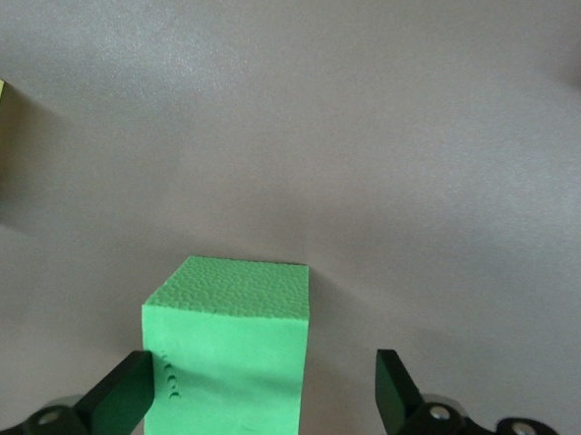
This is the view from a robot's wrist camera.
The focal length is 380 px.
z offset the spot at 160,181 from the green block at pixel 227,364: 4.7 cm
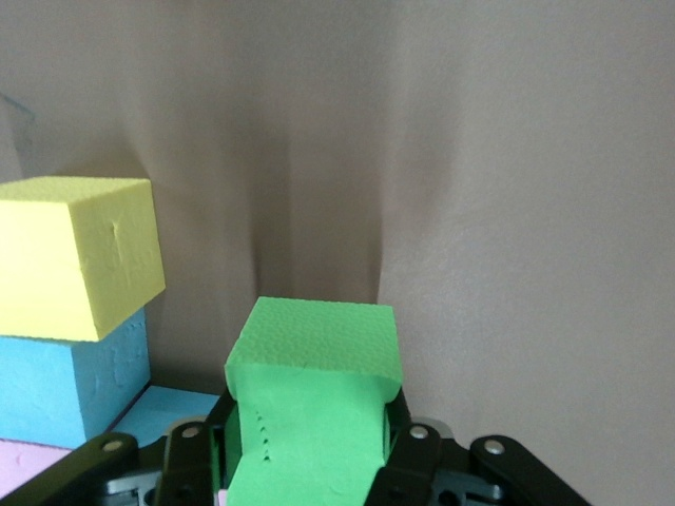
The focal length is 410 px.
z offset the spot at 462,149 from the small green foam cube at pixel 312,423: 5.4 cm
